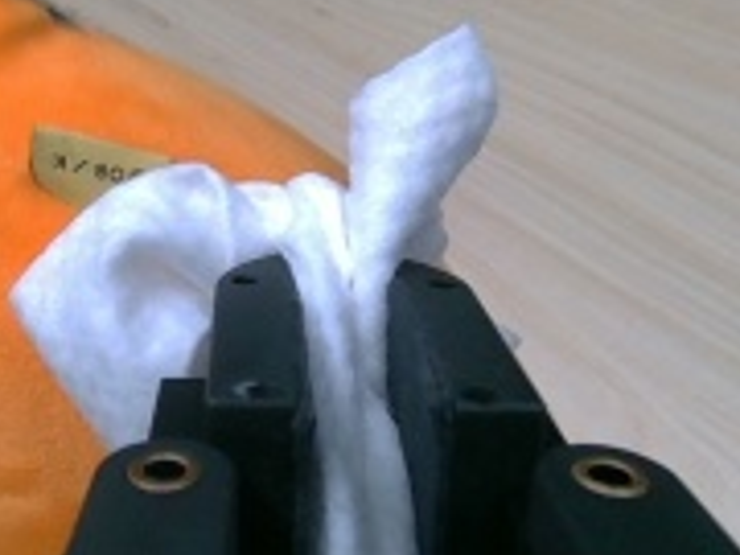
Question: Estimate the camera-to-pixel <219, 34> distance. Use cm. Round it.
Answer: 42 cm.

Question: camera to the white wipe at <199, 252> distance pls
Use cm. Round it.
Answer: 9 cm.

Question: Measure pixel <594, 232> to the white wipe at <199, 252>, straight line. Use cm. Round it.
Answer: 24 cm.

